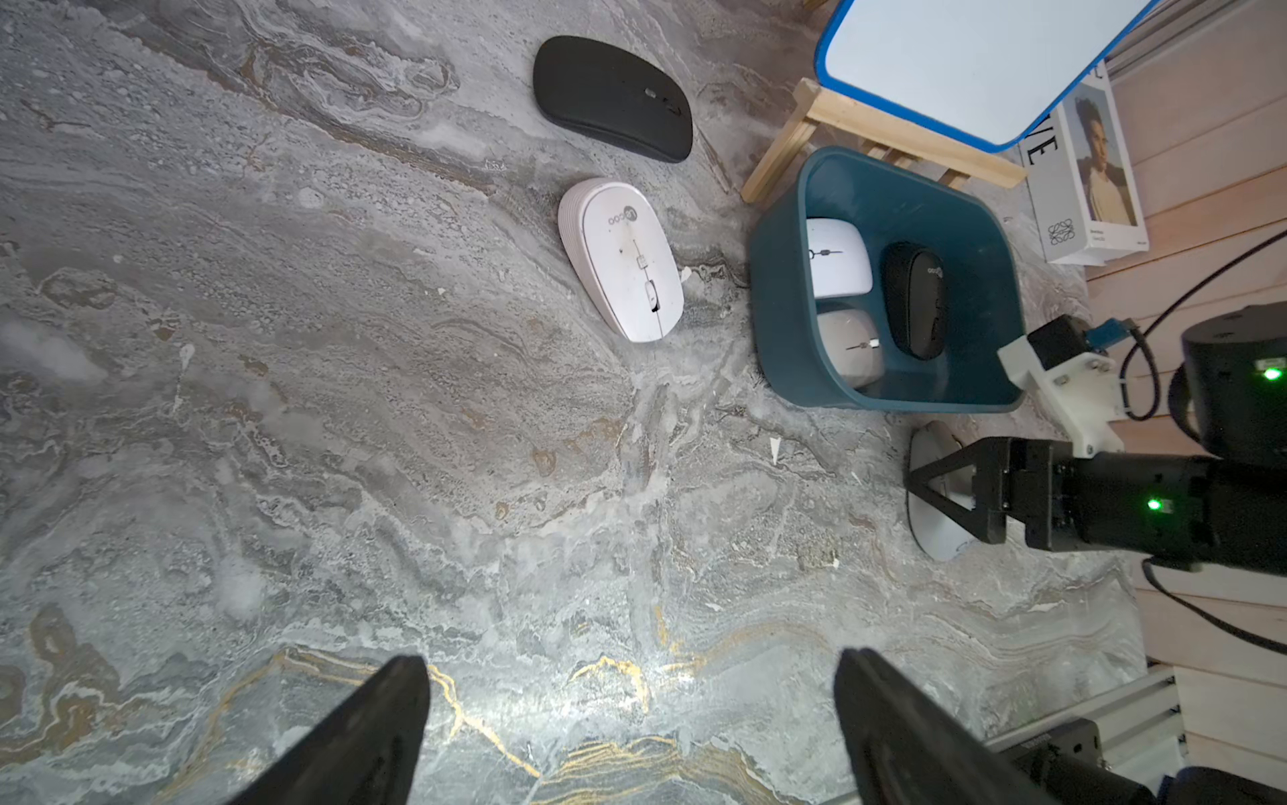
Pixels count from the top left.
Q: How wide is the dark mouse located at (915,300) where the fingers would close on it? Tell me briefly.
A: Just about 5.2 centimeters.
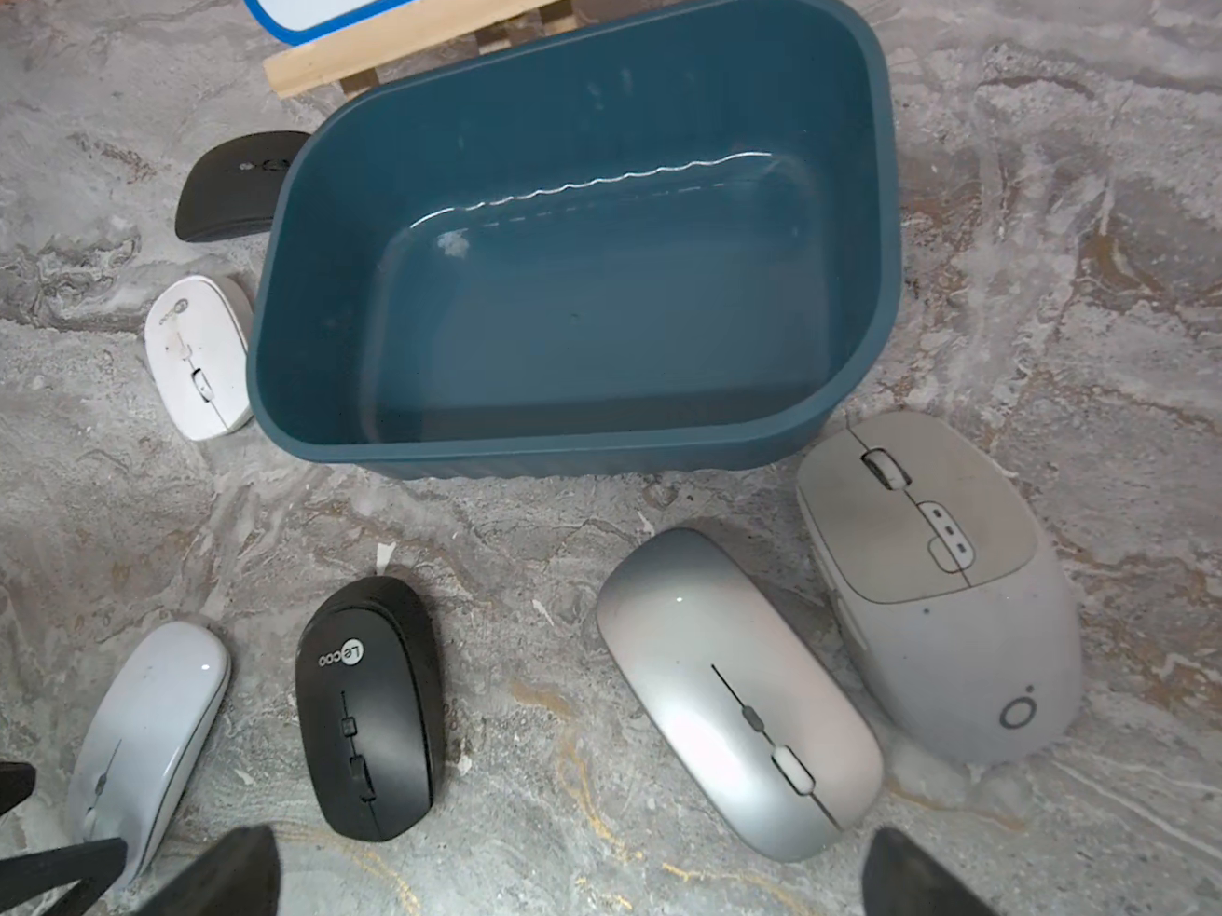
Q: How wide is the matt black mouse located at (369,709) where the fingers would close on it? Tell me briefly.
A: Just about 5.9 centimeters.
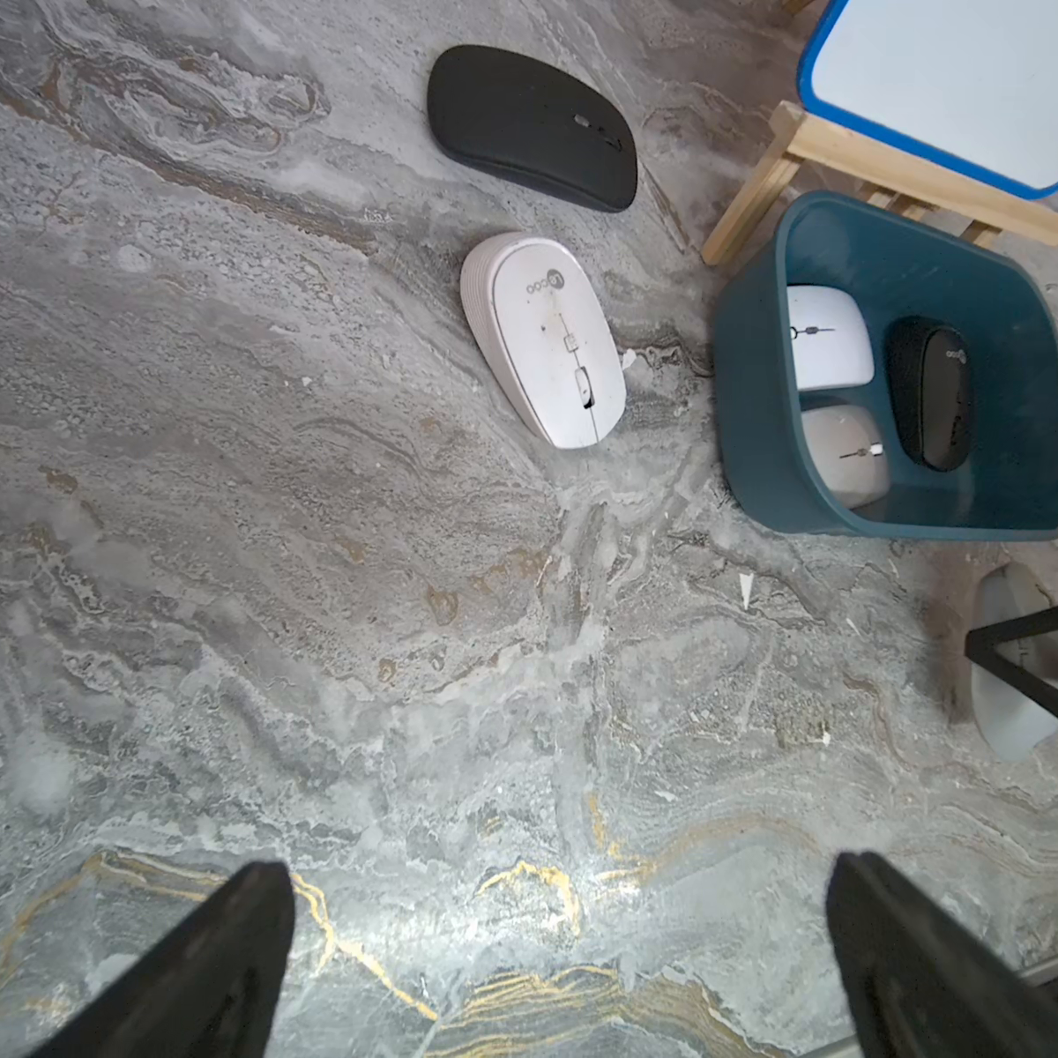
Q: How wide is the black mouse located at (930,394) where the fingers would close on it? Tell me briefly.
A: Just about 5.4 centimeters.
